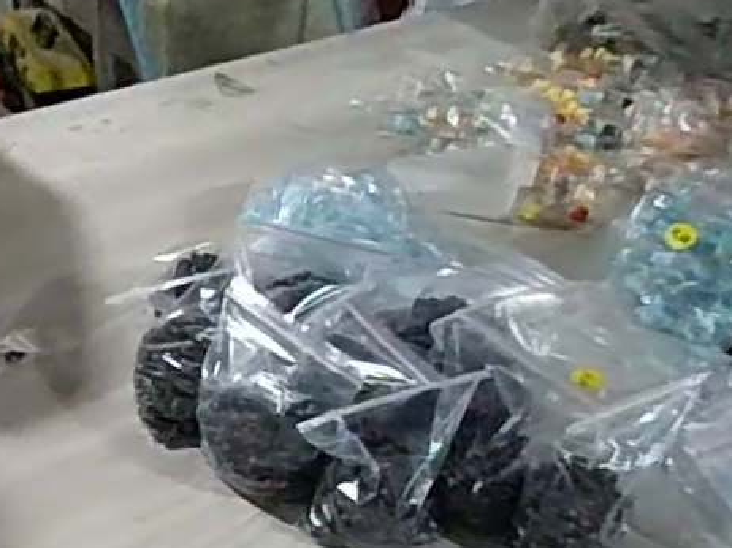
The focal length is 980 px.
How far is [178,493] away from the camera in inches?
33.96

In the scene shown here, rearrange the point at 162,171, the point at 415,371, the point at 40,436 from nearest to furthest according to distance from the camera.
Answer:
the point at 415,371 → the point at 40,436 → the point at 162,171

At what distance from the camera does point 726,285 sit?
104.1cm

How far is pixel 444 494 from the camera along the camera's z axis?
830mm

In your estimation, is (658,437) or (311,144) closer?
(658,437)

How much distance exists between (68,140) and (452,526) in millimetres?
750

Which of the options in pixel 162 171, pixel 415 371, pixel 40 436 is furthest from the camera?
pixel 162 171

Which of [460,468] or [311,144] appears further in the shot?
[311,144]

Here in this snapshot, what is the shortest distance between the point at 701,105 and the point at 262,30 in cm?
111.2

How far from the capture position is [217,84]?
1.436 m

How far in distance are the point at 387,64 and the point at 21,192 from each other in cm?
59.5

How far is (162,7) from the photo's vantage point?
2125 millimetres

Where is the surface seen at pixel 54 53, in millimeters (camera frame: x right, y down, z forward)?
(-744, -524, 2352)

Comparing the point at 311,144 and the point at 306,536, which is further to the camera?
the point at 311,144

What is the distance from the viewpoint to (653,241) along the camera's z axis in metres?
1.070

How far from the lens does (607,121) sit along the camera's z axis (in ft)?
4.594

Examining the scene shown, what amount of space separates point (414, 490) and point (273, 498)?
5.34 inches

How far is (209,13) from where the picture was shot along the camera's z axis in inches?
86.32

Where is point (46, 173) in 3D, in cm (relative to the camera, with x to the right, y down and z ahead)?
(-40.5, -12.8, 123.3)

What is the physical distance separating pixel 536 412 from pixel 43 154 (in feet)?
2.377

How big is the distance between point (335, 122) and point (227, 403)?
606mm

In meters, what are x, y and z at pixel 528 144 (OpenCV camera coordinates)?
(0.208, -0.164, 1.342)

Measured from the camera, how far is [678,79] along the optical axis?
1.544 m
